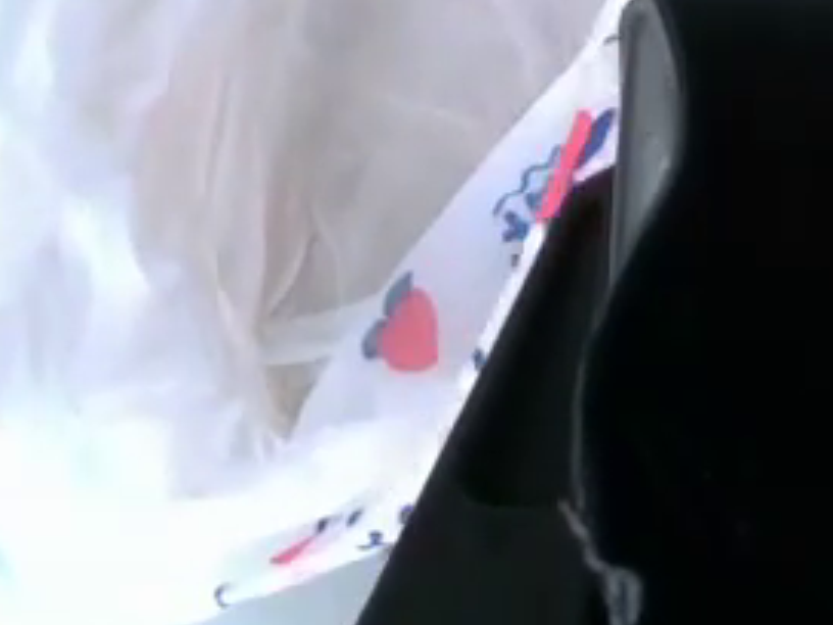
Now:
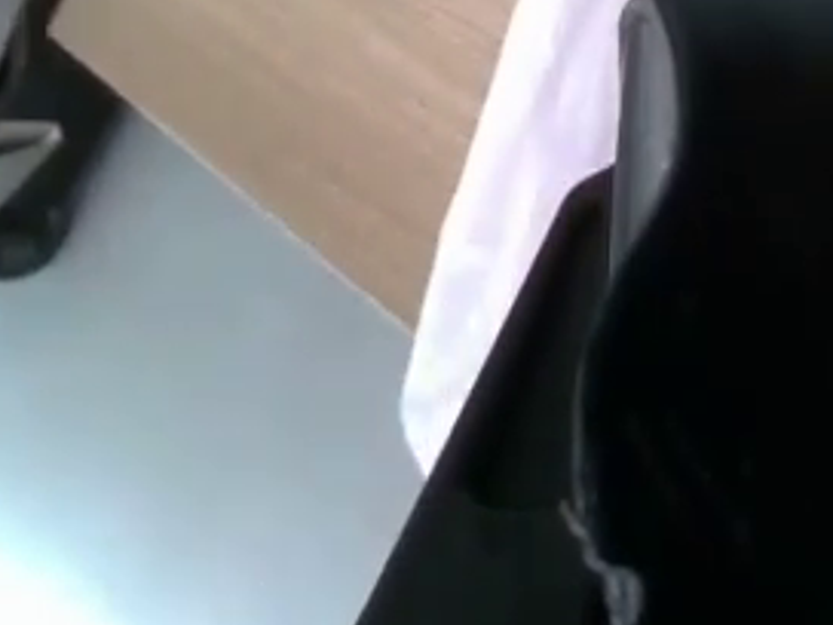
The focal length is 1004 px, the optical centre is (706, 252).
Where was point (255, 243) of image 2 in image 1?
hidden
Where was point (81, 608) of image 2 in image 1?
[45, 607]
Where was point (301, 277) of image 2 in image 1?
hidden
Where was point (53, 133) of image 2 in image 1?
out of view
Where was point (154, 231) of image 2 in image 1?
hidden
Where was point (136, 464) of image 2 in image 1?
hidden
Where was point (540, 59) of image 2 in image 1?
out of view
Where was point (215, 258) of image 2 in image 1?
hidden
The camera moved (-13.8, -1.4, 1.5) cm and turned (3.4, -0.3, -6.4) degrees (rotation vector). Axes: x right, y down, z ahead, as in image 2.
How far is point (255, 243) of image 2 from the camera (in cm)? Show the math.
Same point in image 1: hidden, so can't triangulate
Depth by eye: about 152.6 cm
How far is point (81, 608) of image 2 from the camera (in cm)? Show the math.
Same point in image 1: (45, 607)
Lens distortion: too large to triangulate
Depth by eye: about 153.3 cm
